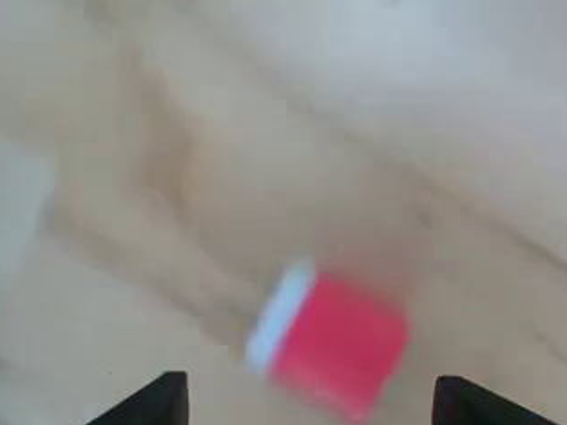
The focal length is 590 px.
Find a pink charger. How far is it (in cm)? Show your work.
Position in the image: (326, 340)
Edge pixels: (267, 307), (390, 372)
Size in the image = √((390 - 267)² + (372 - 307)²) = 139 px
Physical size ≈ 3.4 cm
Distance = focal length × physical size / size in the image = 590 × 3.4 / 139 = 14.4 cm
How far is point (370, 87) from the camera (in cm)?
16.0
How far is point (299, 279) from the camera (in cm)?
17.5
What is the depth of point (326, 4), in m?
0.158
